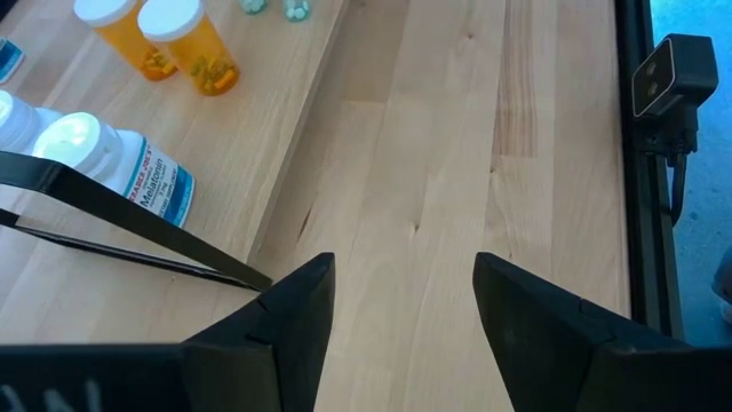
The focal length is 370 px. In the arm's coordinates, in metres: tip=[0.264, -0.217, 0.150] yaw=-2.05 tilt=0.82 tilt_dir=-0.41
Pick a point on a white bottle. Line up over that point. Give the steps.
White bottle: pixel (112, 155)
Going straight down, the gripper lands at: (405, 343)
Offset right in the image: about -0.154 m
Offset up in the image: about 0.086 m
Image right, in the arm's axes = (cos(yaw), sin(yaw)) = (cos(-2.05), sin(-2.05)) = (-0.461, -0.887)
Image up, in the arm's axes = (-sin(yaw), cos(yaw)) = (0.887, -0.461)
Move = offset right * image right + offset up * image up = -0.154 * (-0.461, -0.887) + 0.086 * (0.887, -0.461) = (0.147, 0.097) m
New position = tip + move = (0.264, -0.217) + (0.147, 0.097) = (0.411, -0.120) m
Distance to move = sqrt(0.147^2 + 0.097^2) = 0.176 m
Lined up already (within 0.02 m)? 0.176 >= 0.02, so no
